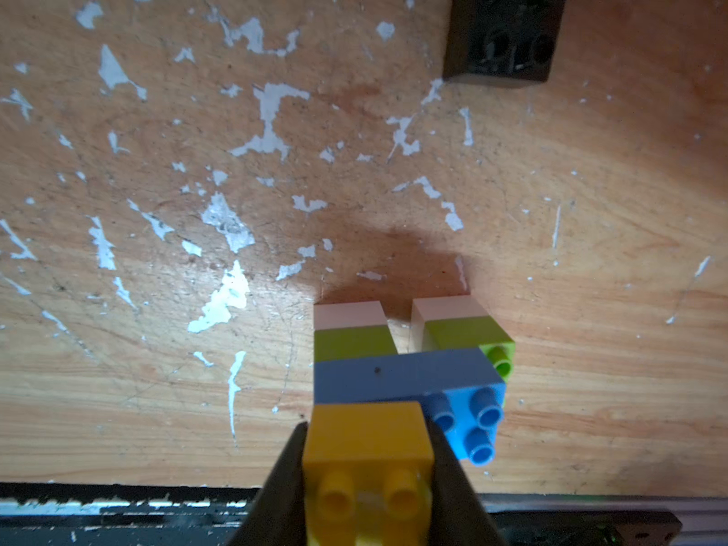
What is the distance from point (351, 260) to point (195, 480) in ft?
0.47

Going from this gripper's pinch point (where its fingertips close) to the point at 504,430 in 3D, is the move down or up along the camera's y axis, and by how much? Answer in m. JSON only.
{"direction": "down", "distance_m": 0.039}

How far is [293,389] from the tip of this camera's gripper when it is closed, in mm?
64

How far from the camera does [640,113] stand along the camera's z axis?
0.12 m

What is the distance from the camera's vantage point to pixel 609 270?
14.7cm

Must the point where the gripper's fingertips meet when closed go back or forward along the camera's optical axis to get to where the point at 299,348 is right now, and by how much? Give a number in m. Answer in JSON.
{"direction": "forward", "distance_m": 0.045}

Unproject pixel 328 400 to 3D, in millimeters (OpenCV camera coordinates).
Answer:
(-10, 35, 90)

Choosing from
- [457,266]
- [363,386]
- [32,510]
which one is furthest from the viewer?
[32,510]

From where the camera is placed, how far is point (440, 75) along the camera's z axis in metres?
0.10

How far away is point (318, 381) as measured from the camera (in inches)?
3.82

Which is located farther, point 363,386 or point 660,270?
point 660,270

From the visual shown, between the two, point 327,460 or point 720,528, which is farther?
point 720,528

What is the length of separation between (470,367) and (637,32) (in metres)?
0.13

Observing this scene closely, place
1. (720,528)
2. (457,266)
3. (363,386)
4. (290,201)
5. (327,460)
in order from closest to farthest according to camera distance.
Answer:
(327,460), (363,386), (290,201), (457,266), (720,528)

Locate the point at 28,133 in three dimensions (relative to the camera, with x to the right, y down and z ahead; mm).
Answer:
(-106, -42, 96)

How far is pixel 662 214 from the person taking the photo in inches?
5.47

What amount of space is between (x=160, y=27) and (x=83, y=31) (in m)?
0.02

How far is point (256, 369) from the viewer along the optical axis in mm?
143

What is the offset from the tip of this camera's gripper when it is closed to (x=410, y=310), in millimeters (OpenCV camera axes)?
(21, -32, 45)

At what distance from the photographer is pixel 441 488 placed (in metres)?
0.07

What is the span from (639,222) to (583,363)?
75mm

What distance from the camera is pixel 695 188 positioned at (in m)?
0.14

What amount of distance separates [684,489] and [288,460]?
1.091ft

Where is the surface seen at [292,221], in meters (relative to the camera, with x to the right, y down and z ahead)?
(-0.027, -0.019, 0.118)

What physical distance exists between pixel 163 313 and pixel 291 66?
0.333 ft

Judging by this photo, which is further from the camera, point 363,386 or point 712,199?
point 712,199

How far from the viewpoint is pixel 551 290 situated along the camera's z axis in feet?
0.48
